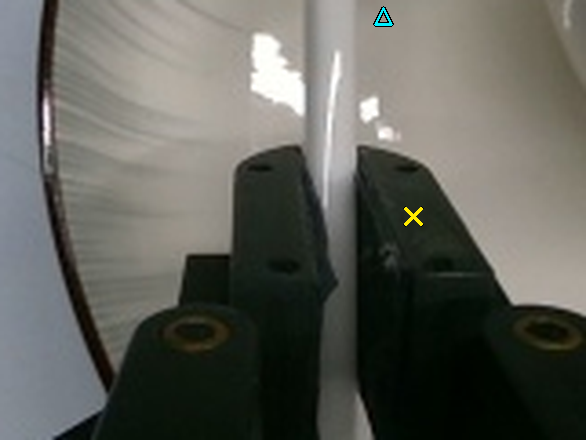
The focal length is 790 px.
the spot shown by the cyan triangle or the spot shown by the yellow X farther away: the spot shown by the cyan triangle
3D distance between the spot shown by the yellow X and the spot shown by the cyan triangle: 6 cm
